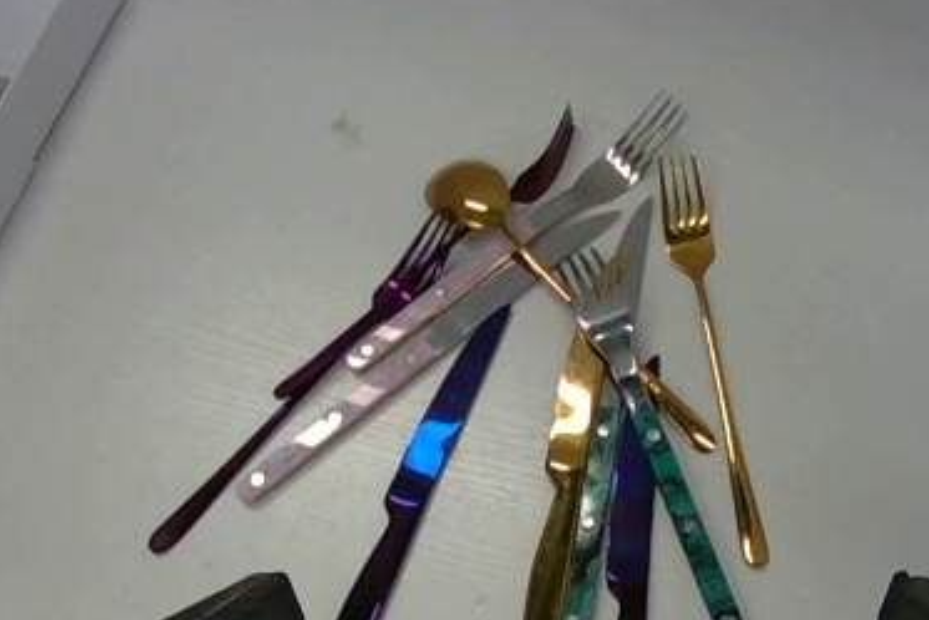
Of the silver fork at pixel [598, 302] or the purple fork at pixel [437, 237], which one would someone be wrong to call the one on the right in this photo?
the purple fork
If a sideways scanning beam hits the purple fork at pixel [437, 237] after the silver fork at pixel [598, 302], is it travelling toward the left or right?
left
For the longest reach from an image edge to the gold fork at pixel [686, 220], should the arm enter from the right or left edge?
left
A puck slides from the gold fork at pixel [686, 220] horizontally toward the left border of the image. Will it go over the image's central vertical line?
yes
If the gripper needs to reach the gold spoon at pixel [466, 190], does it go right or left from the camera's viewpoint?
left
